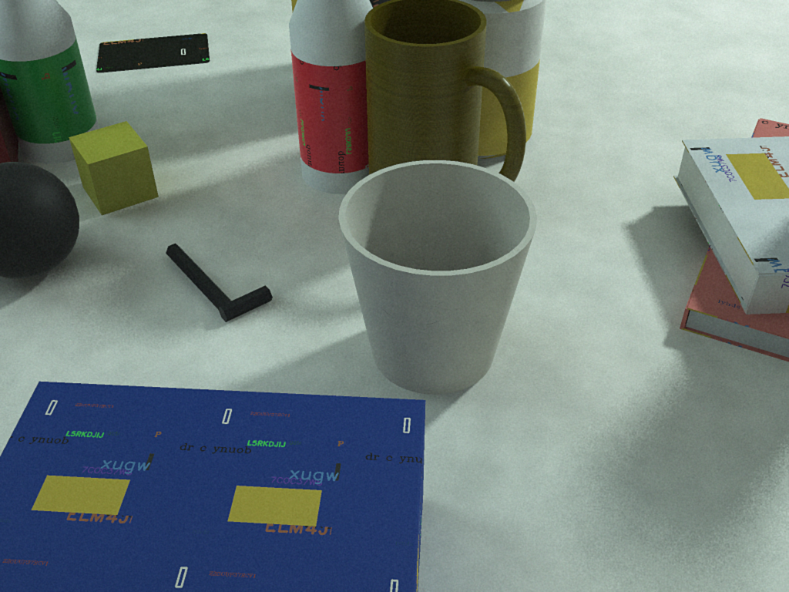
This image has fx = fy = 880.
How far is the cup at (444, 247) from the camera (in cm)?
41.5
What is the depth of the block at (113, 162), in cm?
53.7
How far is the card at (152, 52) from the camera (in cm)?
68.0
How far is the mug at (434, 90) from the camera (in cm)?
48.8
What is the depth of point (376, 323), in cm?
39.5
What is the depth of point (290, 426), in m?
0.32
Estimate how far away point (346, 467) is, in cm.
30.7
